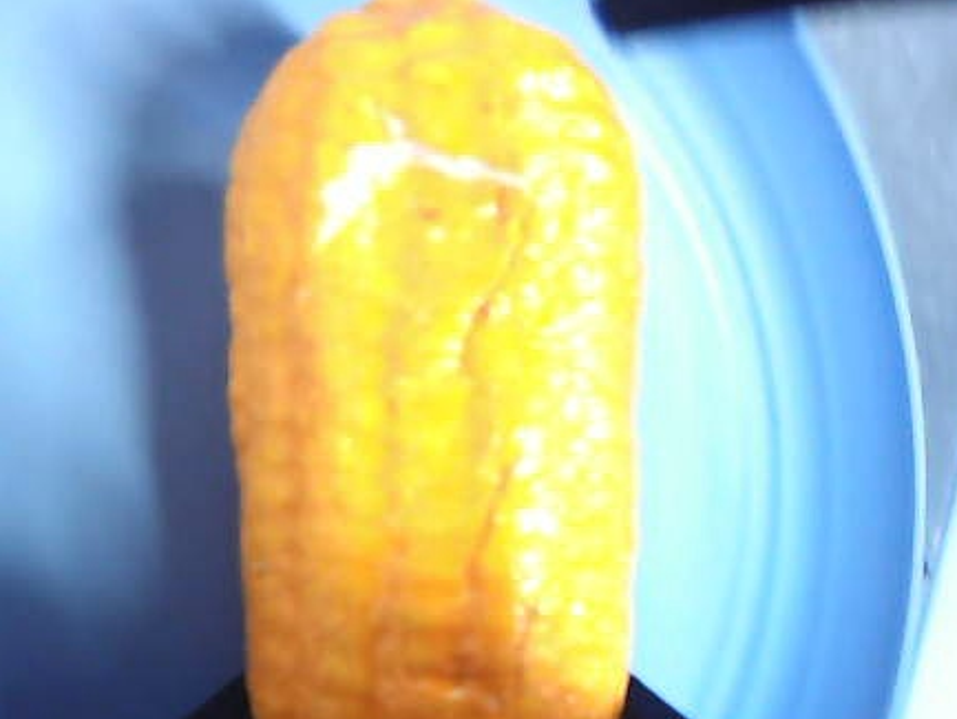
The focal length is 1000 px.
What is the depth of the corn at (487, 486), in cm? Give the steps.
Real span ≈ 4.0 cm
Edge pixels: (242, 486), (635, 486)
Span in pixels = 635 - 242 = 393 px
Distance = focal length * real span / span in pixels = 1000 * 4.0 / 393 = 10.2 cm
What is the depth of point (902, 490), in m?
0.20
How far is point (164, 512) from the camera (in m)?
0.14
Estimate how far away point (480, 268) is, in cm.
9.5
